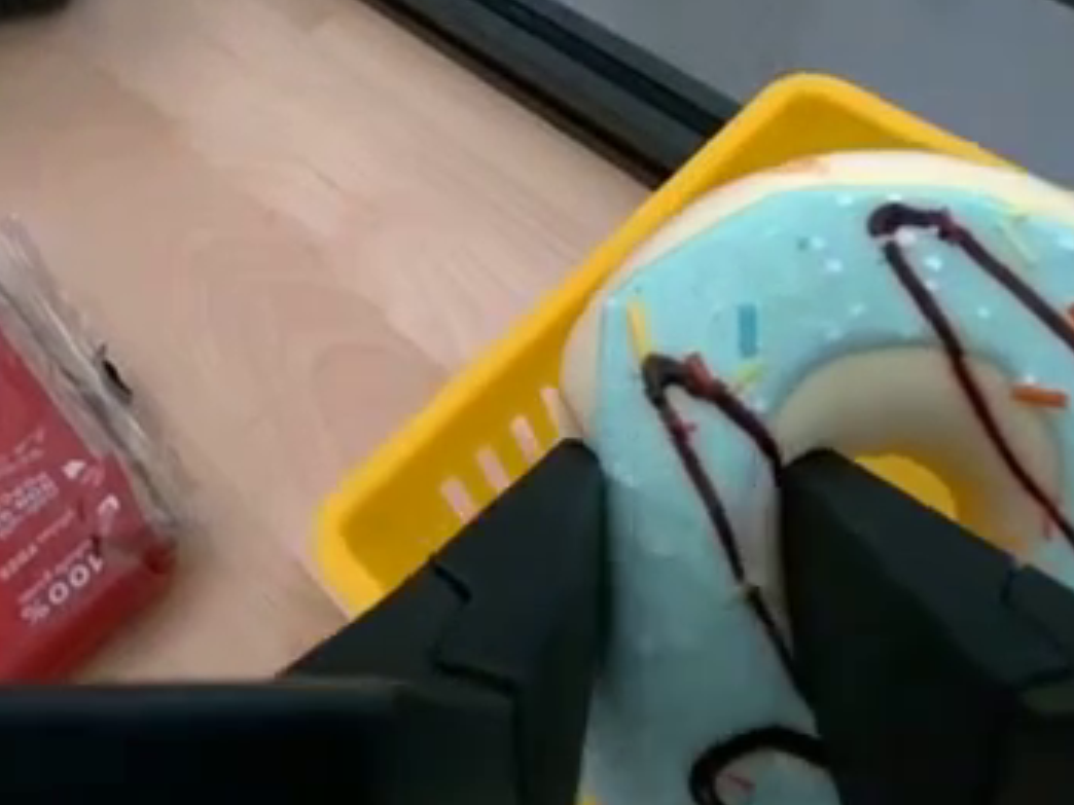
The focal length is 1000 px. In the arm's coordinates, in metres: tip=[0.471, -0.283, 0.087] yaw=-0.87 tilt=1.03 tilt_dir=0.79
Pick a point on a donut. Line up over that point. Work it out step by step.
Donut: at (887, 303)
Going straight down, the gripper lands at: (685, 477)
Gap right in the picture: about 0.020 m
Gap up in the picture: about 0.004 m
Picture right, in the arm's axes = (cos(yaw), sin(yaw)) = (cos(-0.87), sin(-0.87)) = (0.645, -0.764)
Picture up, in the arm's axes = (-sin(yaw), cos(yaw)) = (0.764, 0.645)
Move = gap right * picture right + gap up * picture up = 0.020 * (0.645, -0.764) + 0.004 * (0.764, 0.645) = (0.016, -0.013) m
New position = tip + move = (0.471, -0.283) + (0.016, -0.013) = (0.487, -0.296) m
Distance to move = sqrt(0.016^2 + (-0.013)^2) = 0.021 m
Lined up already (within 0.02 m)? 0.021 >= 0.02, so no
